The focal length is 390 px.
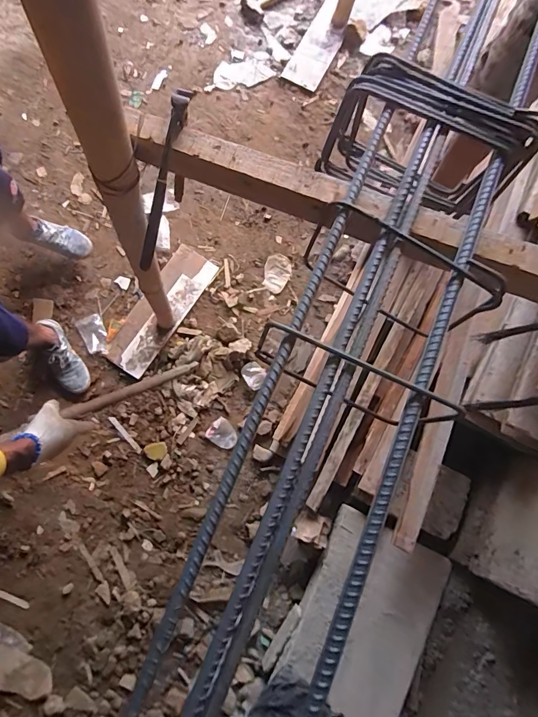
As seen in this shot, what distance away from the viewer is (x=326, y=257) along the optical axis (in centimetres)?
157.5

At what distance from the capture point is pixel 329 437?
1087 mm

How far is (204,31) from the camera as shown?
188.6 cm

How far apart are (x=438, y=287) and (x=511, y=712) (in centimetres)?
122.7

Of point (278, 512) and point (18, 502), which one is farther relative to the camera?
point (18, 502)

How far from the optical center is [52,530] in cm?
126.3

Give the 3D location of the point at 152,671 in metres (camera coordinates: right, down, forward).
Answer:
(-0.404, 1.012, 1.292)

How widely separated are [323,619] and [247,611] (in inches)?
9.75

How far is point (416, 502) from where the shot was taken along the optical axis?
128.7 centimetres

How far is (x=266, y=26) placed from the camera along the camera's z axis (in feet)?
6.389

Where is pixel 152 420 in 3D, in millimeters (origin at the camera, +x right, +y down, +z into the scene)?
(-445, 214, 1380)

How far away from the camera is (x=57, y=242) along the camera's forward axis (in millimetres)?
1306

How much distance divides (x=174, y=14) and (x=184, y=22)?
88 mm

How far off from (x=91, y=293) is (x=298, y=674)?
142.4 centimetres

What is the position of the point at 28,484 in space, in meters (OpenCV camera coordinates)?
(-0.852, 0.431, 1.255)

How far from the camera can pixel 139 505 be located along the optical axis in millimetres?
1329

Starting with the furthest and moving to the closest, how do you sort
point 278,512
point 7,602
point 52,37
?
point 7,602
point 278,512
point 52,37

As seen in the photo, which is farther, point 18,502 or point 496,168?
point 18,502

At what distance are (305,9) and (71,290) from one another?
1.924 metres

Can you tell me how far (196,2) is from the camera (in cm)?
193.7

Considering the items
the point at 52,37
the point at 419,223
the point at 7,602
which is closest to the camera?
the point at 52,37

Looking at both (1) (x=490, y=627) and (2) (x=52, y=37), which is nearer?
(2) (x=52, y=37)

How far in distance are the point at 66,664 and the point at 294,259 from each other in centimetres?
162.2
